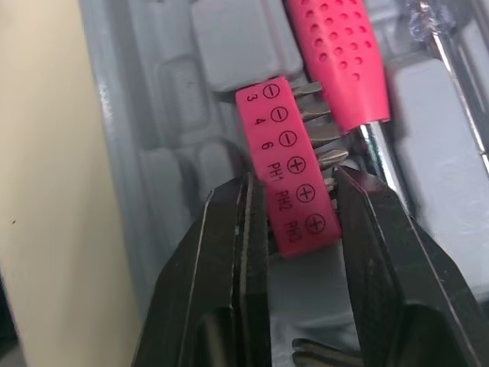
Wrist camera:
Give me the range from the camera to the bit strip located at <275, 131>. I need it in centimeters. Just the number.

10.2

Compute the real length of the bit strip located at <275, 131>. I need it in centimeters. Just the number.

4.7

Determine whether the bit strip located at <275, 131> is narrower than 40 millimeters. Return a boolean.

true

